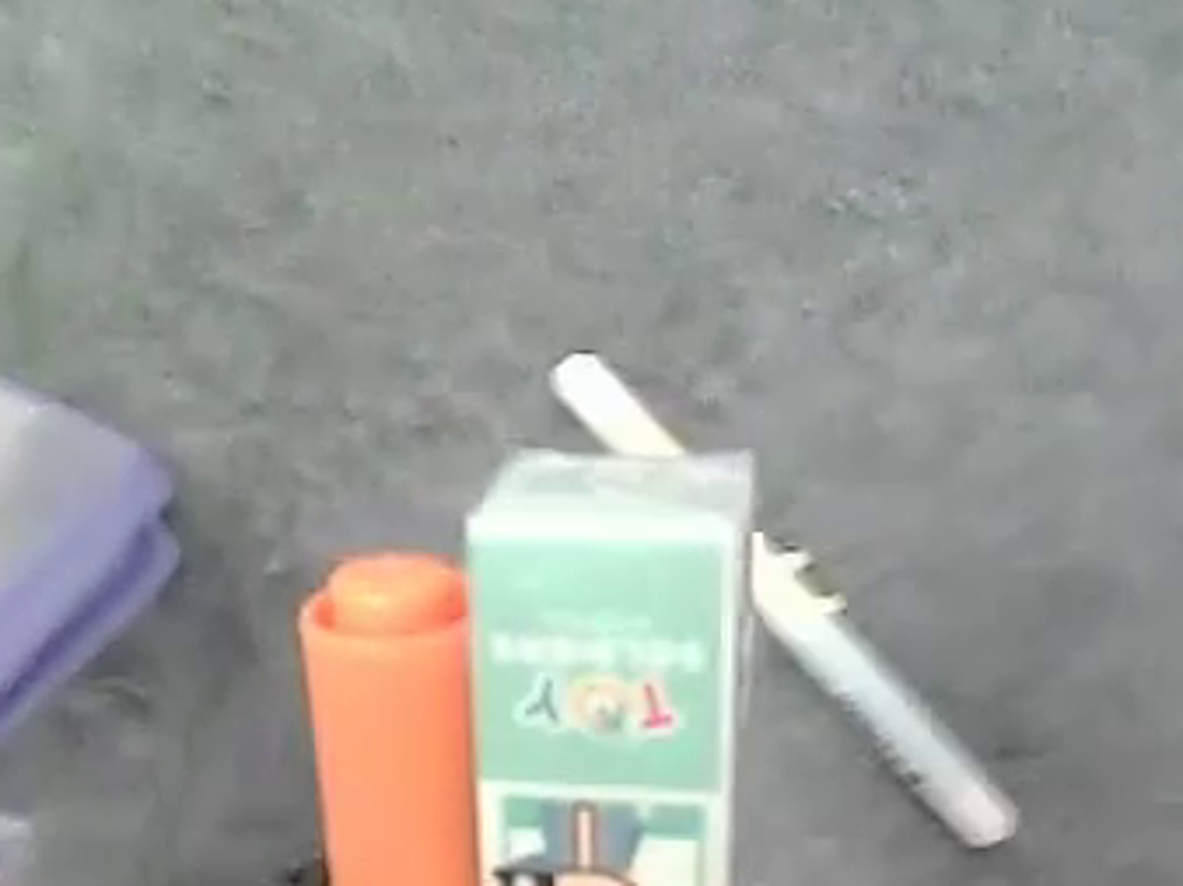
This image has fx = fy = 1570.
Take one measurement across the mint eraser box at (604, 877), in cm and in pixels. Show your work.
Physical span ≈ 1.8 cm
Edges: (483, 875), (728, 881)
Span in the image = √((728 − 483)² + (881 − 875)²) = 245 px
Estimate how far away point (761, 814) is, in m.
0.346
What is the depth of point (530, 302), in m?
0.359
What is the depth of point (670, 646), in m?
0.103
